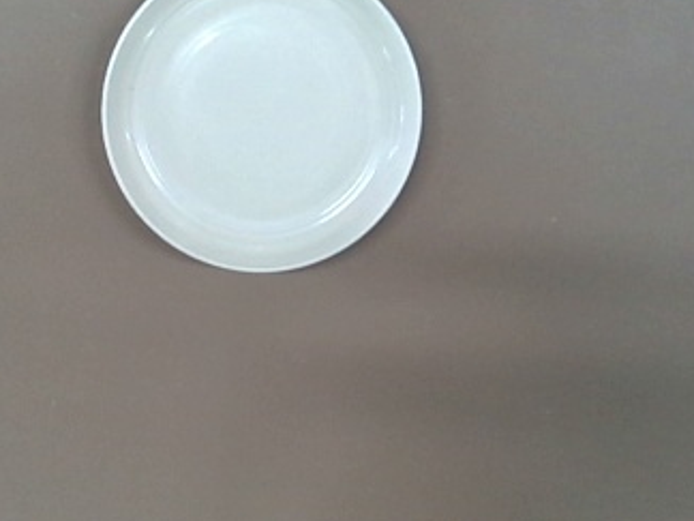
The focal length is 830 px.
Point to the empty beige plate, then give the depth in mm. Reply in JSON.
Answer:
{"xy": [262, 112], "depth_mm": 529}

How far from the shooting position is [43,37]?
510 millimetres

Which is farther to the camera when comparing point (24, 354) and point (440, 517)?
point (440, 517)

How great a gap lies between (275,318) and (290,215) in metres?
0.074

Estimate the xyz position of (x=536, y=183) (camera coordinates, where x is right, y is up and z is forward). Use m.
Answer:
(0.123, 0.051, 0.565)

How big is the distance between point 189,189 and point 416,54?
0.170 m

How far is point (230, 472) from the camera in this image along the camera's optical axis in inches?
23.38

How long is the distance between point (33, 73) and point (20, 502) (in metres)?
0.310

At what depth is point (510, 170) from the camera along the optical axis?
0.561 m

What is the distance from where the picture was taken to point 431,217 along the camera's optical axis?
564 mm

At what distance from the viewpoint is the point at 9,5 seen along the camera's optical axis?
50.3 cm

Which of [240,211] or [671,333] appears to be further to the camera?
[671,333]

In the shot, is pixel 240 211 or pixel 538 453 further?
pixel 538 453

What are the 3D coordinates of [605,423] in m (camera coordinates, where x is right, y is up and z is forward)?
(0.179, -0.114, 0.610)

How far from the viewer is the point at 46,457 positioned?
579 mm

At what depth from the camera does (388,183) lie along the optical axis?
537 mm

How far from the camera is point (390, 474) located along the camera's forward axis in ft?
1.984

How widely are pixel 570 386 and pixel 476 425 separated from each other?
0.070 meters
